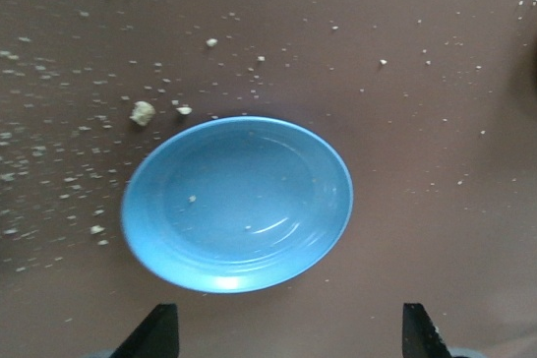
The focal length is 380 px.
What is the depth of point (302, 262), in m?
0.393
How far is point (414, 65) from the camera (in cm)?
32.6
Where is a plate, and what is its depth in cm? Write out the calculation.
Position in the image: (239, 203)
Edges: (123, 227), (350, 182)
Size in pixels = √((350 − 123)² + (227 − 182)²) = 231 px
Real size ≈ 19.5 cm
Depth = focal length × real size / size in pixels = 380 × 19.5 / 231 = 32.1 cm
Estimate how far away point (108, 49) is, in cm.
25.7
